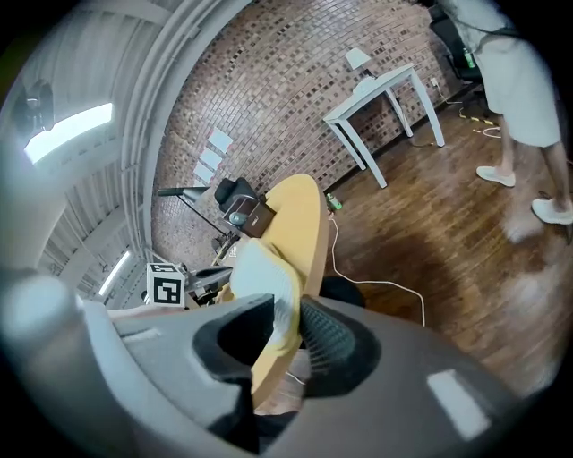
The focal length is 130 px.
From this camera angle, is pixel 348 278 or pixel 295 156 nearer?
pixel 348 278

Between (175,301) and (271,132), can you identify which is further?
(271,132)

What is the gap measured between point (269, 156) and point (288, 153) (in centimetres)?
24.4

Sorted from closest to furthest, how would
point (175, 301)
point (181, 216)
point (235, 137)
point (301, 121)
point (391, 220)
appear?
point (175, 301), point (391, 220), point (301, 121), point (235, 137), point (181, 216)

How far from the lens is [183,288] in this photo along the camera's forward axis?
0.203 meters

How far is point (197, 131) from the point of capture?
130.3 cm

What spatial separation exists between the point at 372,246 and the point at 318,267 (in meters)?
0.927

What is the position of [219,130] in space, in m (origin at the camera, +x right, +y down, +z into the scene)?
(-0.826, -1.194, 1.305)

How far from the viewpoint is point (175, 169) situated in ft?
5.374

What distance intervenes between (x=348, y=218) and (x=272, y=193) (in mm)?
905

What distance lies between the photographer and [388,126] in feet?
3.635

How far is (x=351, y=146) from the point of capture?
1.293 m

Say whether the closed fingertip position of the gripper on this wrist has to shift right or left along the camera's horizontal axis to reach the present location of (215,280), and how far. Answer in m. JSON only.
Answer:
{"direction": "left", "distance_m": 0.158}

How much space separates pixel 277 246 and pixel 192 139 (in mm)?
2070

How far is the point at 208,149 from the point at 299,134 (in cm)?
118.5

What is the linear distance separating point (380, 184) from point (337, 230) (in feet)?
1.960

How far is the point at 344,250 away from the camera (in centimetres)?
106.7

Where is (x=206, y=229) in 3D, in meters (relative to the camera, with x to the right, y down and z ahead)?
(-1.621, 0.012, 2.424)

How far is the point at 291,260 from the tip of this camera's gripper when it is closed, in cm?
8.3

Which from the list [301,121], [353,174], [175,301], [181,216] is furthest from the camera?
[181,216]

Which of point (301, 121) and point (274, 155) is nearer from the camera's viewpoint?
point (301, 121)

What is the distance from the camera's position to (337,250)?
3.675 ft

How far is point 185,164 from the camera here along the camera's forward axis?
1586 millimetres

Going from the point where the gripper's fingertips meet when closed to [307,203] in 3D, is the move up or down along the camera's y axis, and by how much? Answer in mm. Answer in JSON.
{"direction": "up", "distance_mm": 103}

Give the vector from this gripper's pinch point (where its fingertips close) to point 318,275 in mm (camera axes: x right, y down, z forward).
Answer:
(42, 2, 45)

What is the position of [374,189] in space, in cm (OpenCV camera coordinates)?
(84.9, -39.0, 116.2)

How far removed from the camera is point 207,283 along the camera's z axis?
0.258m
